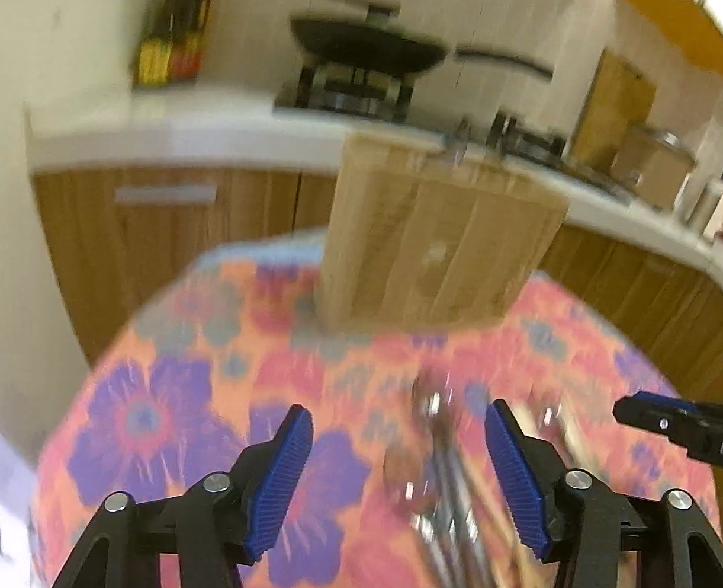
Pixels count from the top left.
<question>Not the pixel distance, the real one: how far is the wooden utensil holder at x=436, y=240 from the kitchen counter at x=212, y=128 (cm)? Answer in JSON.</question>
<answer>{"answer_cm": 29.7}</answer>
<question>What's the camera depth reading for the flowered tablecloth at x=176, y=419 (cm)? Answer in JSON.</question>
<answer>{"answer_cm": 20.1}</answer>
<question>Estimate the distance between the camera and the stove at x=348, y=100. (in cm) Answer in JSON.</question>
<answer>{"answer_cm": 59.0}</answer>
<question>What's the camera depth reading for the point at x=248, y=201 (cm)? Answer in JSON.</question>
<answer>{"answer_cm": 44.1}</answer>
<question>Let me know the depth of the kitchen counter at x=212, y=128. (in cm) Answer in JSON.</question>
<answer>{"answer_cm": 36.5}</answer>
<question>Is the point at x=243, y=48 nearer to the camera than the wooden utensil holder at x=436, y=240, or the other way round? Answer in JSON.</question>
<answer>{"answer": "wooden utensil holder at x=436, y=240"}</answer>
